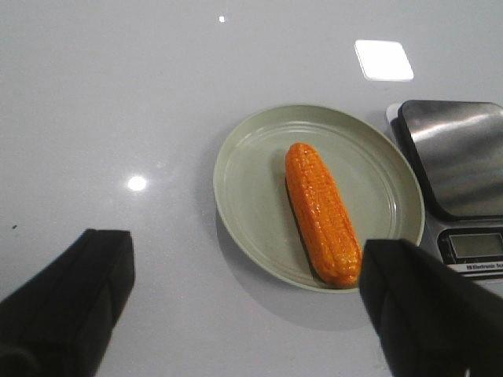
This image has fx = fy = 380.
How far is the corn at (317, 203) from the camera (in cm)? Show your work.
True span ~ 13.3 cm
Opposite edges: (296, 144), (347, 287)
Span in pixels = sqrt((347 - 296)**2 + (287 - 144)**2) = 152 px
Depth = focal length * true span / span in pixels = 380 * 13.3 / 152 = 33.2 cm
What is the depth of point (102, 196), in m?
0.342
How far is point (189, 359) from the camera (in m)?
0.287
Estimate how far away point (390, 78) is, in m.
0.489
